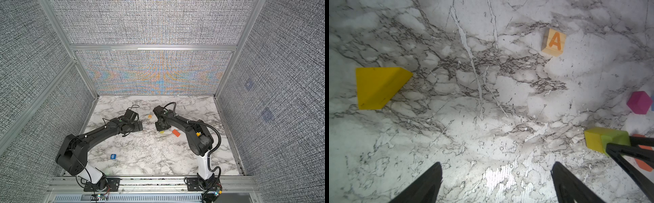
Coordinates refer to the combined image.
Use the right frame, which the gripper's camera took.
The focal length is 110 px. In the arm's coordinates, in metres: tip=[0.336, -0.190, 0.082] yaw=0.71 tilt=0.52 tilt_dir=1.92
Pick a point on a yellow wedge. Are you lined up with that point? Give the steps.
Yellow wedge: at (378, 88)
Going straight down, the gripper lands at: (484, 141)
Gap right in the picture ≈ -0.117 m
Gap up in the picture ≈ 0.068 m
Picture right, in the arm's axes = (cos(yaw), sin(yaw)) = (cos(0.71), sin(0.71)) = (0.758, 0.652)
Picture up, in the arm's axes = (-sin(yaw), cos(yaw)) = (-0.652, 0.758)
Move = gap right × picture right + gap up × picture up = -0.117 × (0.758, 0.652) + 0.068 × (-0.652, 0.758) = (-0.133, -0.025) m
Target = tip + move = (0.336, -0.190) + (-0.133, -0.025) = (0.203, -0.215) m
Length of the move = √((-0.133)² + (-0.025)²) = 0.135 m
Lined up (within 0.02 m)? 0.135 ≥ 0.02, so no
